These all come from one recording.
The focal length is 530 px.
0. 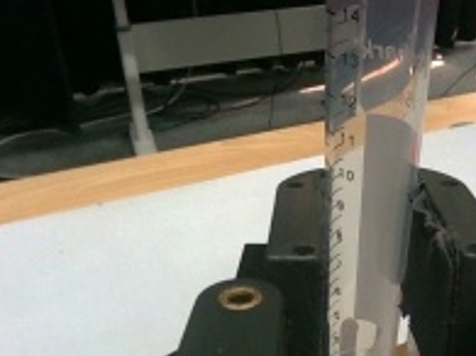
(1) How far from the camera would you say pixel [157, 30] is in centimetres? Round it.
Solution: 168 cm.
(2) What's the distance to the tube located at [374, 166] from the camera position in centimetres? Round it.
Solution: I'd estimate 8 cm.
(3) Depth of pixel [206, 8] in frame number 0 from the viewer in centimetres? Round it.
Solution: 200 cm, roughly.
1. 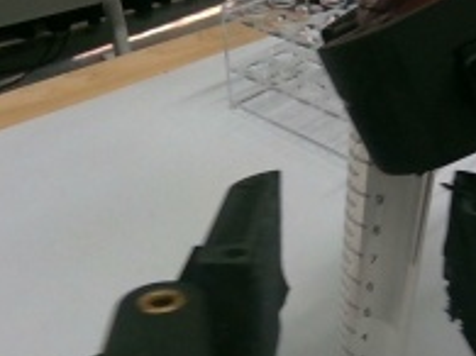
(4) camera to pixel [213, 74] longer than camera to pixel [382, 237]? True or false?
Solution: true
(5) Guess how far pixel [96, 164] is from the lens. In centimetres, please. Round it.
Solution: Approximately 34 cm.
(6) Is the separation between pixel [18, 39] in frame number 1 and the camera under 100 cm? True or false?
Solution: false
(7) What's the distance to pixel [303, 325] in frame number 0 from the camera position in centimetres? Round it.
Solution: Roughly 7 cm from the viewpoint.
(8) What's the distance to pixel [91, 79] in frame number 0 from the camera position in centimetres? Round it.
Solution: Roughly 220 cm from the viewpoint.
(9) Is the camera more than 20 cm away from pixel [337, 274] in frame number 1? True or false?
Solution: true
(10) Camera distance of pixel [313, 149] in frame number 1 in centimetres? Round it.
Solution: About 34 cm from the camera.
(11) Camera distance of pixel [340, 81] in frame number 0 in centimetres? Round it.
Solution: That's 7 cm.
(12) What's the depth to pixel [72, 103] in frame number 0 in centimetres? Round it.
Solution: 163 cm from the camera.
